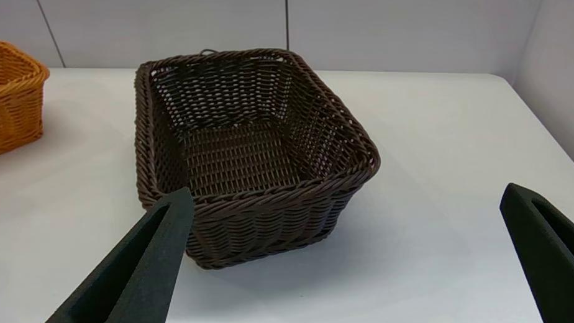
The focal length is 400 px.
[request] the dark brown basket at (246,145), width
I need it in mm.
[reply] 203 mm
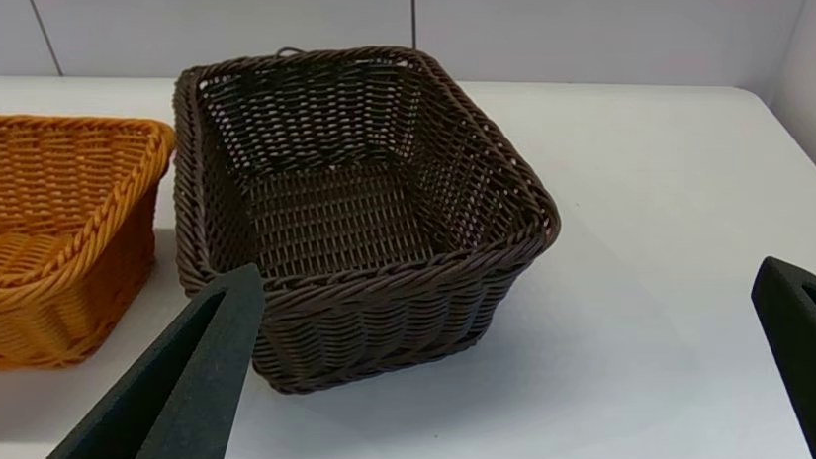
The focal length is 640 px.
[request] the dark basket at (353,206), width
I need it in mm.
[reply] 204 mm
